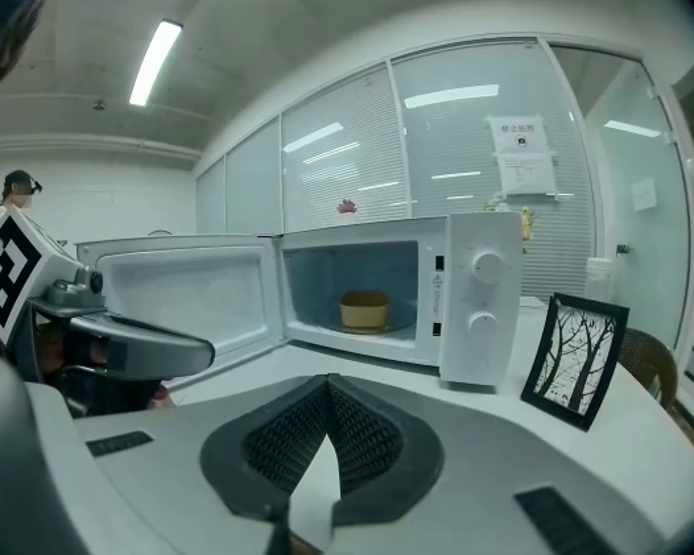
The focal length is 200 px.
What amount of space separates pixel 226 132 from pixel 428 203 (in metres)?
2.696

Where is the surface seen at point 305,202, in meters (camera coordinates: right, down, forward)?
(-0.328, -0.608, 1.521)

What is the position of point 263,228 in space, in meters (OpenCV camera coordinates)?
(-0.814, -0.482, 1.813)

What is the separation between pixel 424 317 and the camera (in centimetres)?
30.7

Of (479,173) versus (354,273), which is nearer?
(354,273)

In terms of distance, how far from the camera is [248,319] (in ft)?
1.216

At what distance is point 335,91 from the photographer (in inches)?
49.63

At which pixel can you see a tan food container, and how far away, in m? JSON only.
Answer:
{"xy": [364, 313], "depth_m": 0.395}

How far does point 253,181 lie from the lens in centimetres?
181.7

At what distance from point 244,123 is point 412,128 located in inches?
77.52

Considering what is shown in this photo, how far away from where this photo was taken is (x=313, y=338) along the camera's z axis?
0.408 metres

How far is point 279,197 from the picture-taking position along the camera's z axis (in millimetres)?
1666

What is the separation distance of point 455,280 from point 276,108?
2294 mm

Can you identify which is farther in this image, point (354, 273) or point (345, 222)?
point (354, 273)

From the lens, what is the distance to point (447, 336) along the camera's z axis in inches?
10.48

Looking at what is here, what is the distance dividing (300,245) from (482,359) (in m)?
0.370

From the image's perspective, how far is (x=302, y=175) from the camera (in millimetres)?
1504

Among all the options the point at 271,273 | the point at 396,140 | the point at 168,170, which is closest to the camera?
the point at 271,273
